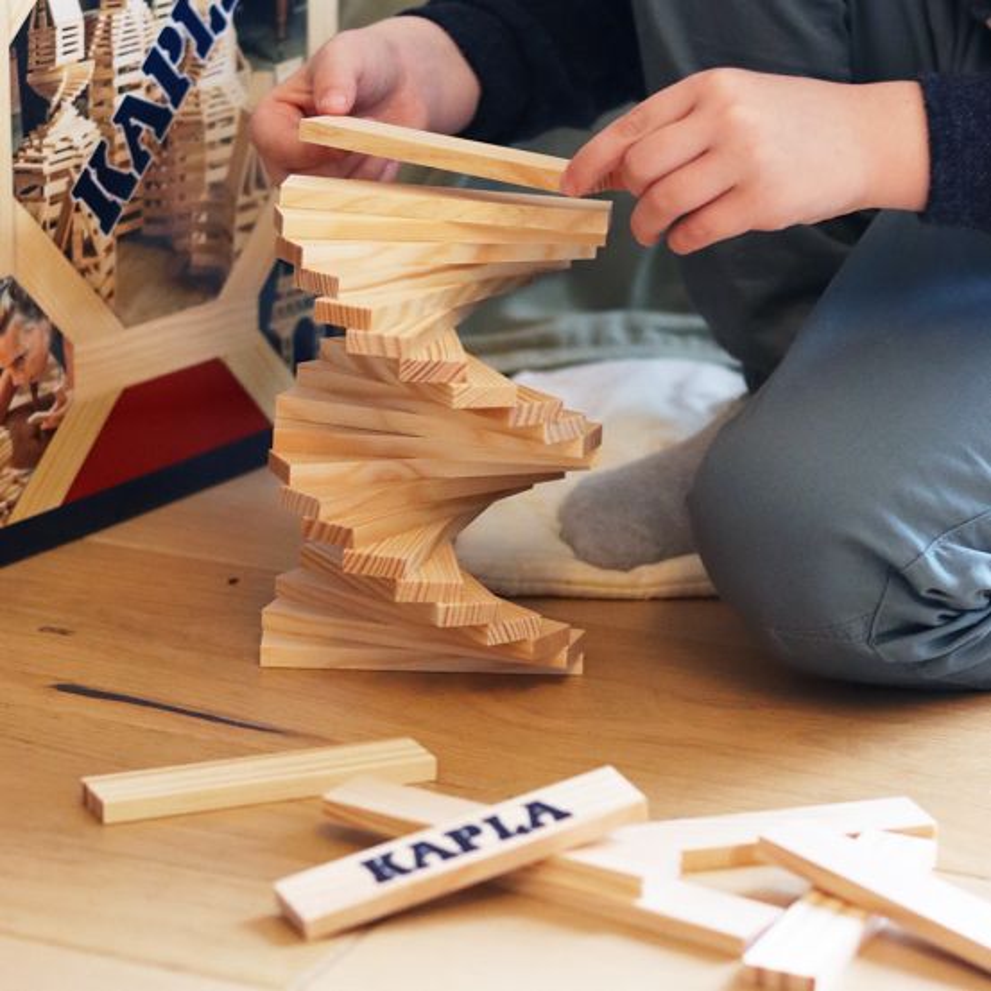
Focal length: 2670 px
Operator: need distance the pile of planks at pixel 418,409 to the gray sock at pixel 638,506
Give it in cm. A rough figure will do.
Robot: Approx. 17 centimeters
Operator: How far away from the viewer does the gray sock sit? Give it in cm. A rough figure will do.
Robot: Approx. 109 centimeters
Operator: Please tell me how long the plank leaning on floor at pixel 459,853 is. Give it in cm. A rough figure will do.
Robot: Approx. 11 centimeters
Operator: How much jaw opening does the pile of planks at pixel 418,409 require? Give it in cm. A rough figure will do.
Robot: Approx. 11 centimeters
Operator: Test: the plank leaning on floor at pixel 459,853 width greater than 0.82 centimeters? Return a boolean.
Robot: True
